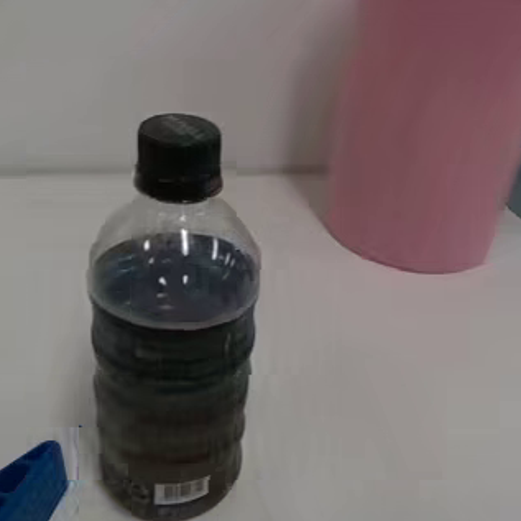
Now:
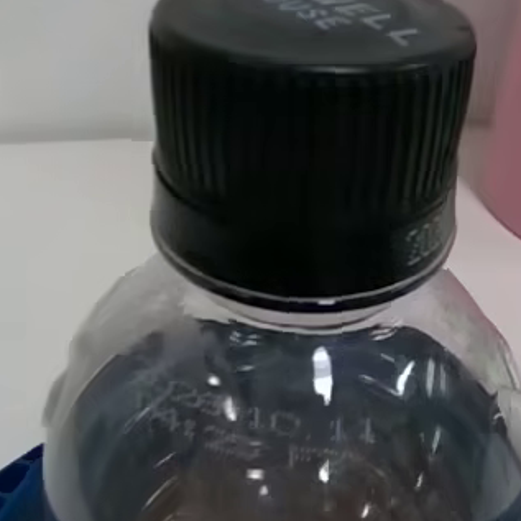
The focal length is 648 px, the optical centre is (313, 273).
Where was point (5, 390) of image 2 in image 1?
[8, 324]
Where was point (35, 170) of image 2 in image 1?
[9, 194]
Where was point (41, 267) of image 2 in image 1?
[22, 256]
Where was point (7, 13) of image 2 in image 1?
out of view
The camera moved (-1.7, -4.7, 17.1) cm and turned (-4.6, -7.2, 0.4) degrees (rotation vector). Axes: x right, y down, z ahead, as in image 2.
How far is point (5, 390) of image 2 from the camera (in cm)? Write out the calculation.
Match in image 1: (8, 324)
Lens distortion: small
With the camera's turn undone = (8, 324) rotated by (4.6, 7.2, -0.4) degrees = (103, 272)
Parallax in y = 272 - 390 = -118 px
Pixels from centre = 272 - 273 = -1 px
Depth = (focal length * move down - pixels from centre * move ahead) / parallax = (648 * (-4.7) - (-1) * 17.1) / (-118) = (-3045.6 - (-17.1)) / (-118) = -3028.5 / (-118) = 25.7 cm
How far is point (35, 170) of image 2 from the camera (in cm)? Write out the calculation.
Match in image 1: (9, 194)
Lens distortion: small
With the camera's turn undone = (9, 194) rotated by (4.6, 7.2, -0.4) degrees = (100, 148)
Parallax in x = 100 - 35 = 65 px
Pixels from centre = 100 - 313 = -213 px
Depth = (focal length * move right - pixels from centre * move ahead) / parallax = (648 * (-1.7) - (-213) * 17.1) / 65 = (-1101.6 - (-3642.3)) / 65 = 2540.7 / 65 = 39.1 cm
